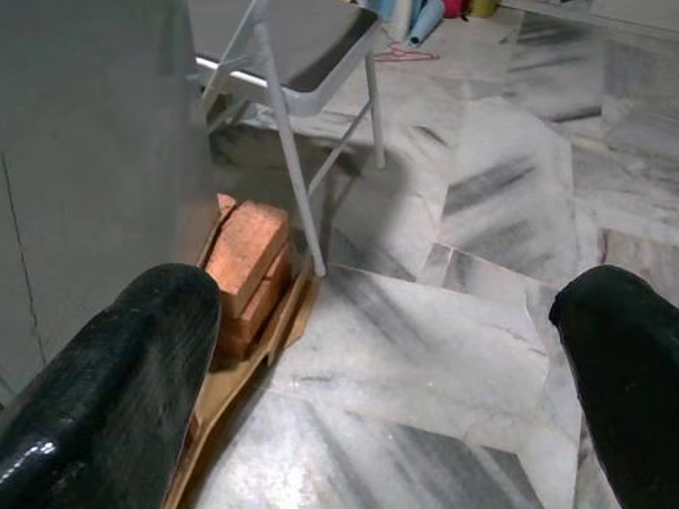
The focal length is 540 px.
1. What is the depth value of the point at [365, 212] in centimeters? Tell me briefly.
120.8 cm, roughly.
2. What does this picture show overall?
Two dark gripper fingers reach over a pale marble-like floor, with a metal-framed chair and some reddish-orange bricks beside a grey surface.
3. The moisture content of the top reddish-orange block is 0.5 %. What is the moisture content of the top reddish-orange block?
0.5 %
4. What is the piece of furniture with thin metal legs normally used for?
Sitting on
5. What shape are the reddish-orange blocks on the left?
They are rectangular blocks.
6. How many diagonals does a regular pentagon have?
A regular pentagon has five diagonals.
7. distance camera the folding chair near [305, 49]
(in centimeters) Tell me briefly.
89.3 cm, roughly.
